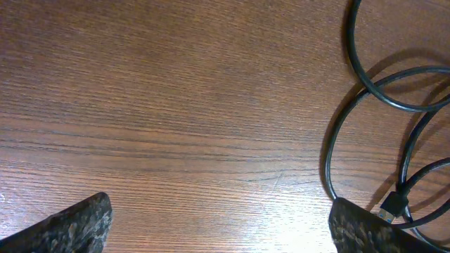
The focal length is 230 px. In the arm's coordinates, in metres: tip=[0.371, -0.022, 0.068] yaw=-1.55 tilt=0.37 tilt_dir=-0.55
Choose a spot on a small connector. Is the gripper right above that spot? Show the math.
Small connector: pixel (396, 202)
Where the gripper would land: (202, 156)
Error right in the picture: about 0.177 m
Error up in the picture: about -0.051 m
Picture right, in the arm's axes = (cos(yaw), sin(yaw)) = (cos(-1.55), sin(-1.55)) = (0.021, -1.000)
Picture up, in the arm's axes = (-sin(yaw), cos(yaw)) = (1.000, 0.021)
Move = error right * picture right + error up * picture up = 0.177 * (0.021, -1.000) + (-0.051) * (1.000, 0.021) = (-0.047, -0.178) m
Goal = tip + move = (0.371, -0.022) + (-0.047, -0.178) = (0.324, -0.200) m
Distance to move = sqrt((-0.047)^2 + (-0.178)^2) = 0.184 m
Lined up (within 0.02 m)? 0.184 >= 0.02, so no
